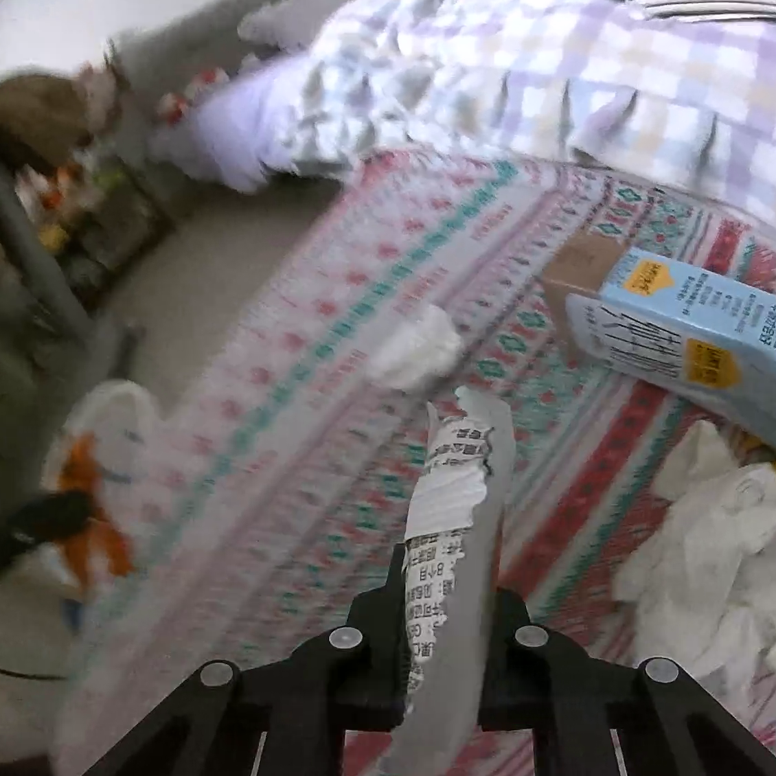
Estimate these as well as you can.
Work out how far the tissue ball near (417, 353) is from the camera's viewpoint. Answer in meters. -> 0.185 meters
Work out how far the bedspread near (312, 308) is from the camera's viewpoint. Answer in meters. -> 0.248 meters
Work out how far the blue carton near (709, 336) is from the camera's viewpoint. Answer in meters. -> 0.110 meters
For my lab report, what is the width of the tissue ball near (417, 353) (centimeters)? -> 4.2 centimeters
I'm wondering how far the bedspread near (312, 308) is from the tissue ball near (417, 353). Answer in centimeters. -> 10.4 centimeters
